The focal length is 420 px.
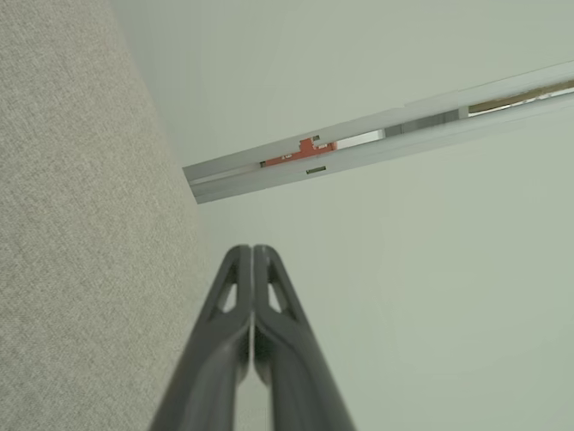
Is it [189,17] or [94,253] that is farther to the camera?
[189,17]

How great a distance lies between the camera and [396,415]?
1.092m

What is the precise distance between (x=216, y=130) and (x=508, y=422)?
102.4cm

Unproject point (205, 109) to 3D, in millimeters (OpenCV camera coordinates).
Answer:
(-143, -186, 729)

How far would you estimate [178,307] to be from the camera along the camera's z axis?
1.094ft

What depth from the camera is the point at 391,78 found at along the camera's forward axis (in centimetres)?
70.5

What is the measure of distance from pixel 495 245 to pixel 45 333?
0.827 meters

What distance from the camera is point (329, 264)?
0.869 meters

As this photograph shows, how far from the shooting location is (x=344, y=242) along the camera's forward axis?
0.842m

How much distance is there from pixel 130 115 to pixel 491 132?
61.7 cm

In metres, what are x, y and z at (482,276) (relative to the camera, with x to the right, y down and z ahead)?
(0.387, 0.123, 0.875)

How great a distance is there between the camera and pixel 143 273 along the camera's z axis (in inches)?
11.49

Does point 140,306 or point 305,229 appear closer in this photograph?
point 140,306

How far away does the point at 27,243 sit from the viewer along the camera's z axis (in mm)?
193

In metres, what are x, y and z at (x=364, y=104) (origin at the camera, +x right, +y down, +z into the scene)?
(0.126, -0.185, 0.725)

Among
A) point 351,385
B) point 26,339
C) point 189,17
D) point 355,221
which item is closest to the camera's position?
point 26,339

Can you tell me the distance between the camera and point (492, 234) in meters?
0.829

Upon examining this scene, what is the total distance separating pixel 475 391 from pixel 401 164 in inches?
25.10

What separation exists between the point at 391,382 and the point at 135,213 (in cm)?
91.4

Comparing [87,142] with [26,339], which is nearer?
[26,339]

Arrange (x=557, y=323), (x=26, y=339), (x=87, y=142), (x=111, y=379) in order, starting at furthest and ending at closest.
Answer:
1. (x=557, y=323)
2. (x=87, y=142)
3. (x=111, y=379)
4. (x=26, y=339)

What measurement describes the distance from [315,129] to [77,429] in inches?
24.65

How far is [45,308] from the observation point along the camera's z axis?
0.194 metres
